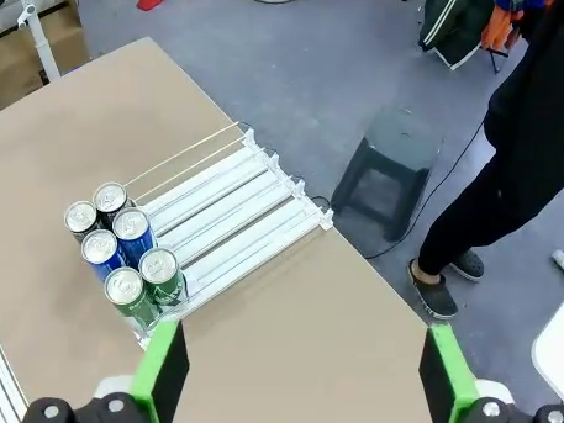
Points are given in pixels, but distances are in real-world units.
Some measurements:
| the spot at 484,85–the spot at 310,26 distance | 1.1 m |
| deeper of the spot at 310,26 and the spot at 219,280 | the spot at 310,26 |
| nearest to cam (the spot at 106,22|the spot at 369,143) | the spot at 369,143 |
| spatial distance the spot at 381,83 to the spot at 106,22 | 1.7 m |
